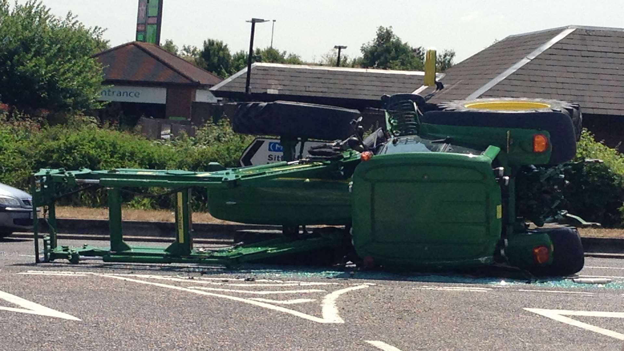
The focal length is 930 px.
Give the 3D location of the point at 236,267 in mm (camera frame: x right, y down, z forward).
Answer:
(-787, 955, 9648)

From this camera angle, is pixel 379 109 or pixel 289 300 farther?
pixel 379 109

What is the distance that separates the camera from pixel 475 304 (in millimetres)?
7551

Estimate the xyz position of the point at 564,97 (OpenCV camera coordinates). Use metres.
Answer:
(7.79, -2.42, 28.78)

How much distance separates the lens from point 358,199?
9.18m

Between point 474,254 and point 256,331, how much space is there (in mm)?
3294

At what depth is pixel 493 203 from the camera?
8.85 m

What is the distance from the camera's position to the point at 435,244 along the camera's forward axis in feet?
29.8

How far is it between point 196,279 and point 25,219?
6.14 meters

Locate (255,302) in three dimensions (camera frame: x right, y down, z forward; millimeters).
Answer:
(-451, 1012, 7402)

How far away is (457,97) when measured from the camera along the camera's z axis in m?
32.3

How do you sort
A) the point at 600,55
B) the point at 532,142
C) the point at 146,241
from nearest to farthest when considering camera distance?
the point at 532,142 → the point at 146,241 → the point at 600,55

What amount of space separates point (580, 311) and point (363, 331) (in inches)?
79.1

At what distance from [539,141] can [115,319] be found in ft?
15.8

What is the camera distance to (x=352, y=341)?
6168 mm

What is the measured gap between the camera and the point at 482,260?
30.0 feet

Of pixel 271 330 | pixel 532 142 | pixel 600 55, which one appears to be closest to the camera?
pixel 271 330

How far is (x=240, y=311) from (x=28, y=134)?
1692 centimetres

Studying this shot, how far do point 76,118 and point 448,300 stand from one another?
30.7 m

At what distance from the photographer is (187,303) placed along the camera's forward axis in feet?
23.8

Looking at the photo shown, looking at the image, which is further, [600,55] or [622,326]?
[600,55]

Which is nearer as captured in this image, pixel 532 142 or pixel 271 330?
pixel 271 330

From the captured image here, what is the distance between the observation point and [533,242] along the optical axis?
9.39 m
